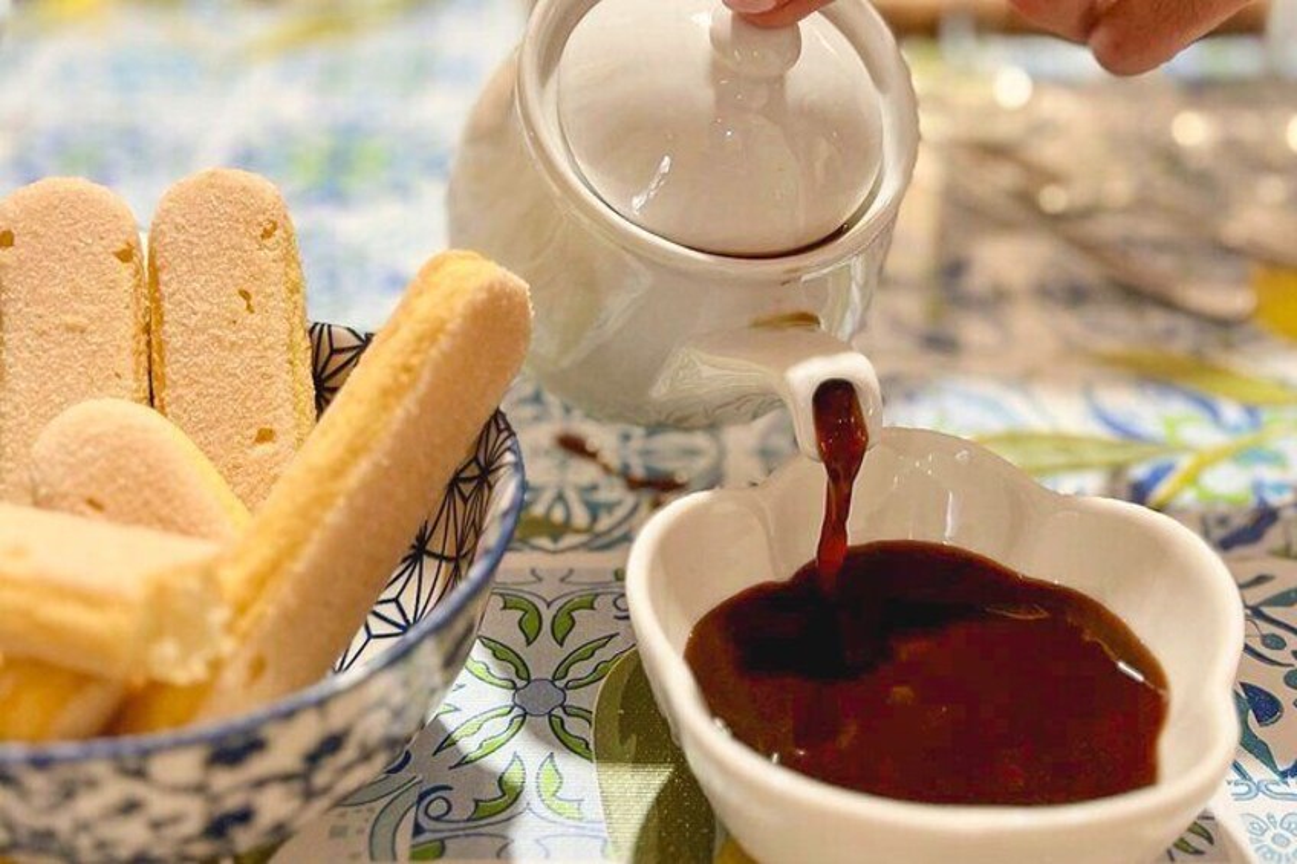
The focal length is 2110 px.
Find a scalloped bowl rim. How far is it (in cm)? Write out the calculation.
Location: (924, 812)
Endpoints: (640, 647), (1236, 721)
Apparent span = sqrt((1236 - 640)^2 + (721 - 647)^2) = 601 px
True span: about 8.8 cm
Distance = focal length * true span / apparent span = 2110 * 8.8 / 601 = 30.9 cm
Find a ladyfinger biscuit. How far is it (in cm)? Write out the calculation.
Location: (361, 487)
Endpoints: (173, 725), (503, 271)
Apparent span = sqrt((503 - 173)^2 + (725 - 271)^2) = 561 px
True span: about 8.7 cm
Distance = focal length * true span / apparent span = 2110 * 8.7 / 561 = 32.7 cm
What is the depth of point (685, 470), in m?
0.45
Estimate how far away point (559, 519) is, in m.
0.43
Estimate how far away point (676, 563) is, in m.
0.36
